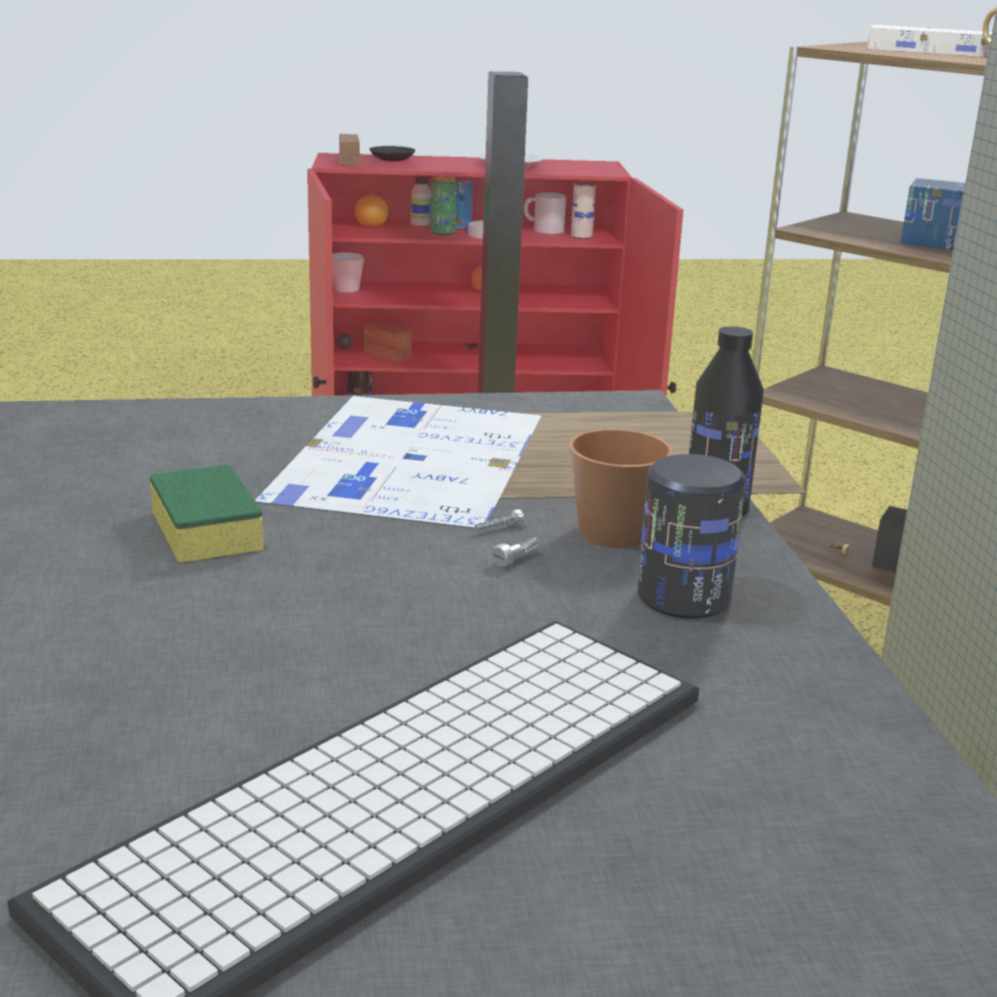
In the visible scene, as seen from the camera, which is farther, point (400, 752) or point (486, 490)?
point (486, 490)

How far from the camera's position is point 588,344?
3519 mm

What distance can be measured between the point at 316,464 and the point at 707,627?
44.6 centimetres

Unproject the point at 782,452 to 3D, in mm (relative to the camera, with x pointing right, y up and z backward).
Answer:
(813, 133, -3769)

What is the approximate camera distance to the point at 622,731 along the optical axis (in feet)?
2.756

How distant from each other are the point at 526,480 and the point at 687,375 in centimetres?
322.3

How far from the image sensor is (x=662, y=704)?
0.871 m

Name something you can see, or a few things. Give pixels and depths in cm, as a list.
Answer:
- bolt (508, 552): 107.0 cm
- can (690, 535): 97.8 cm

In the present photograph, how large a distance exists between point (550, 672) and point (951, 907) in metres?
0.297

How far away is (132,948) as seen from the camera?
25.36 inches

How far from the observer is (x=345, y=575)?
1.055 meters

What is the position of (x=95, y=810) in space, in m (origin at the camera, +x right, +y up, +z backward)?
(-0.236, -0.182, -0.769)

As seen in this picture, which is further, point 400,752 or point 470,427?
point 470,427

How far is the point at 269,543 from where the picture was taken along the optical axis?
110.3cm

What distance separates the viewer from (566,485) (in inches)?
48.83

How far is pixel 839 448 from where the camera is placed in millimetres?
3816

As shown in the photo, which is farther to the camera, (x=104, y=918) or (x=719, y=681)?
(x=719, y=681)

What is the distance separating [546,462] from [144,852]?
0.668 meters
